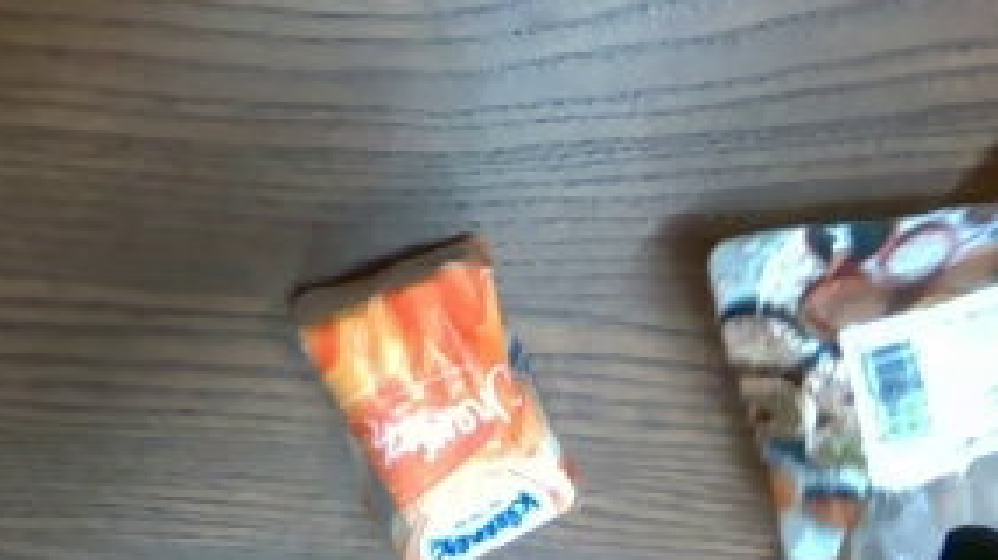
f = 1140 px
the small orange packet located at x=404, y=330_width ... 44 millimeters
longest extent of the small orange packet located at x=404, y=330 ... 75 millimeters
the small orange packet located at x=404, y=330 camera depth ... 275 millimeters
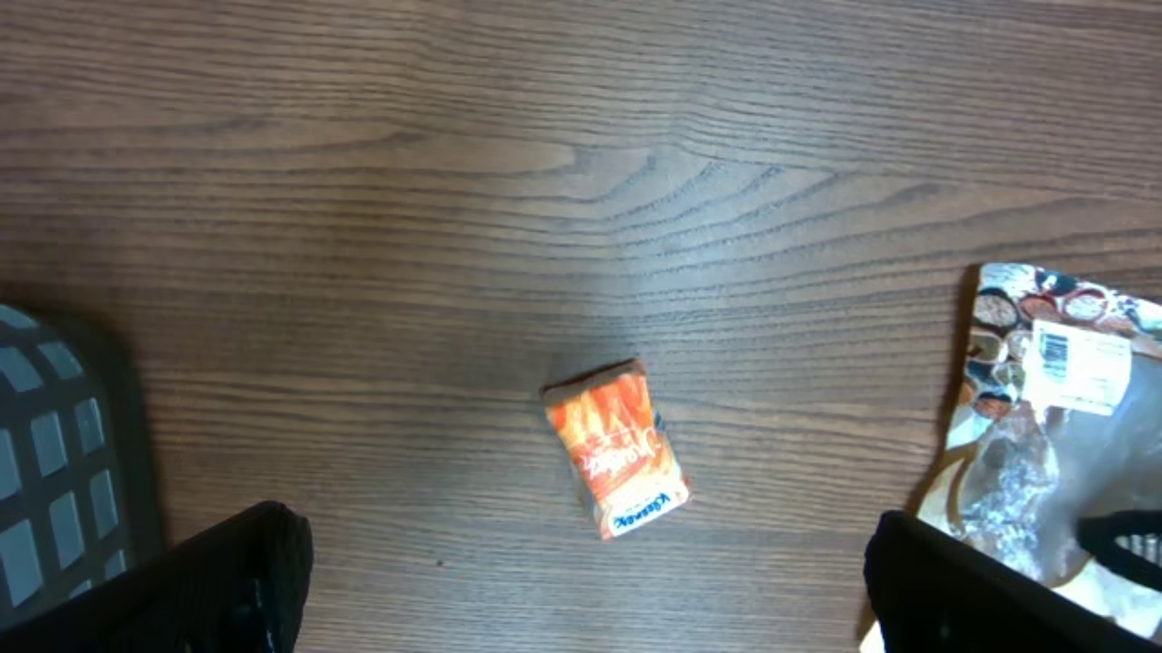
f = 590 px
the small orange packet located at x=600, y=409 camera depth ... 275 millimeters
